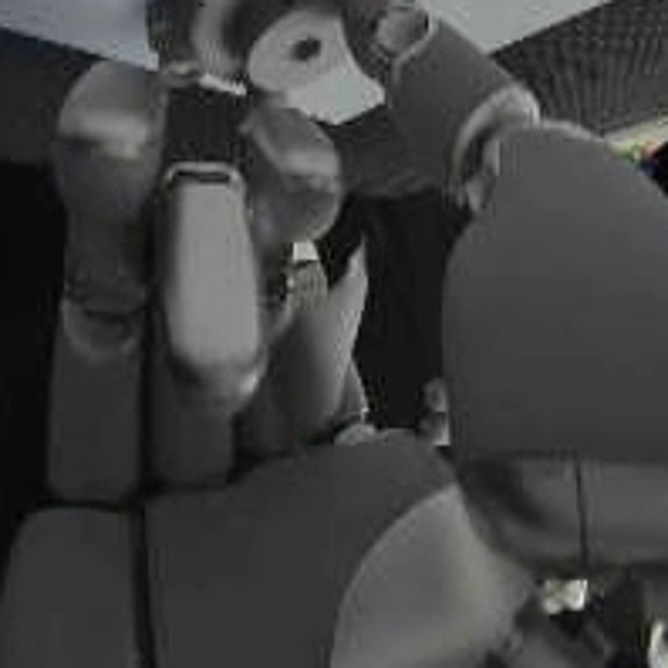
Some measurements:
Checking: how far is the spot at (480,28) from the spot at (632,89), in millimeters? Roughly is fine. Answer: 287
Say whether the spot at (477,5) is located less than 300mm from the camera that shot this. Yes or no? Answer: yes
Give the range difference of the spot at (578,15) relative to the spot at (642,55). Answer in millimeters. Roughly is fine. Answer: -71
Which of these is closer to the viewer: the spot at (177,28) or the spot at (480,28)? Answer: spot at (177,28)
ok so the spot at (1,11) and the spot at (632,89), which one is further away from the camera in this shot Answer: spot at (632,89)
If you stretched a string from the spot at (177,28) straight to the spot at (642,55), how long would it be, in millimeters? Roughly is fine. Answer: 333
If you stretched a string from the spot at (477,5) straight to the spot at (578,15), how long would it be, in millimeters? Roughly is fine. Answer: 78
